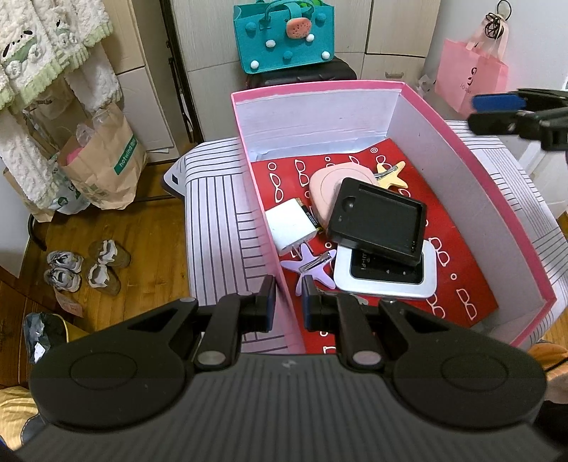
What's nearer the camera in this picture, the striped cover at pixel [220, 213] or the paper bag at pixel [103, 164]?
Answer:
That would be the striped cover.
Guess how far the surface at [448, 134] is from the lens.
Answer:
Looks like 9.0in.
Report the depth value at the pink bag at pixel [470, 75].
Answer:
It's about 27.1in away.
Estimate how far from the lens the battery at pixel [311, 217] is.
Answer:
10.5in from the camera.
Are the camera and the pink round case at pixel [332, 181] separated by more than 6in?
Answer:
Yes.
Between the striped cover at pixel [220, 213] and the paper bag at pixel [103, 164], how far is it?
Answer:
I'd say 30.2in.
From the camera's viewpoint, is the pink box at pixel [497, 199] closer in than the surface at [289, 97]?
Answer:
Yes.
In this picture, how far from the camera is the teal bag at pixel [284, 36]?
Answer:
I'd estimate 25.2in.
